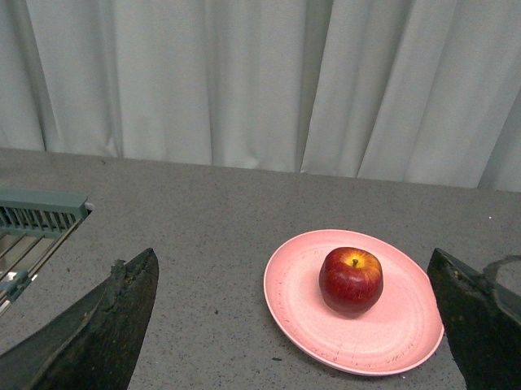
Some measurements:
To grasp the apple located at (352, 276), the gripper must open about 73 mm.
The plate located at (396, 335) is at a depth of 389 mm.
From the viewpoint of this photo, the apple located at (352, 276) is 371 mm away.
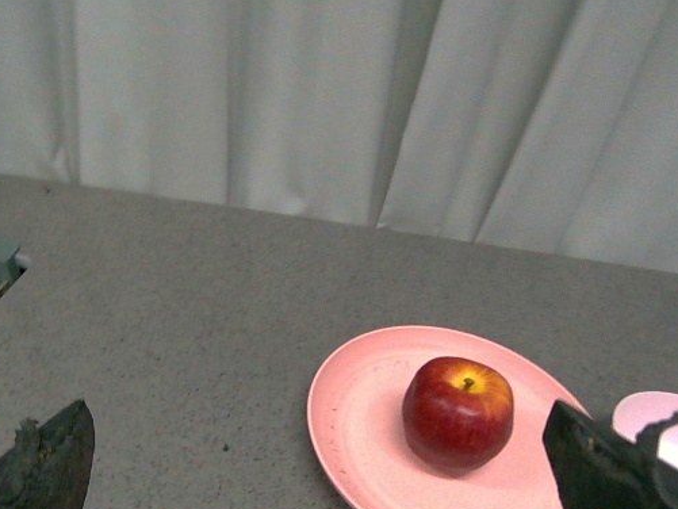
The apple located at (458, 405) is at a depth of 362 mm.
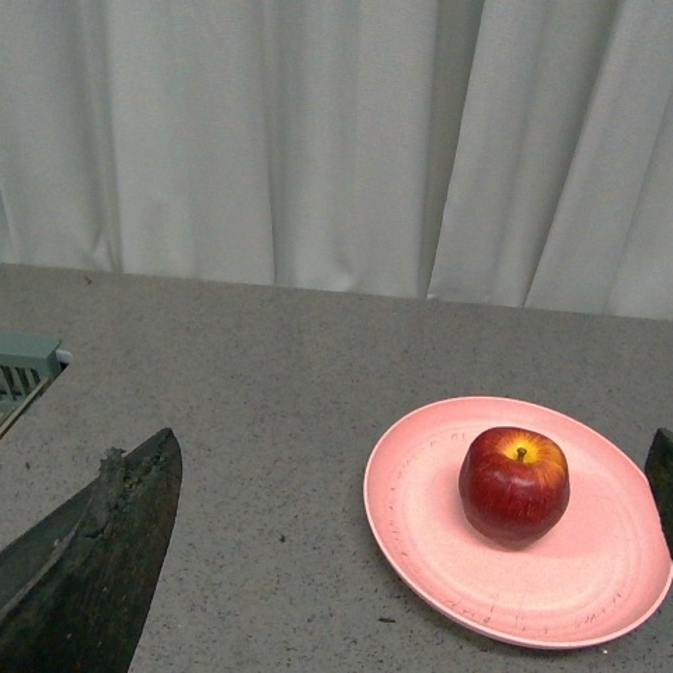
The plate located at (586, 582) is at a depth of 386 mm.
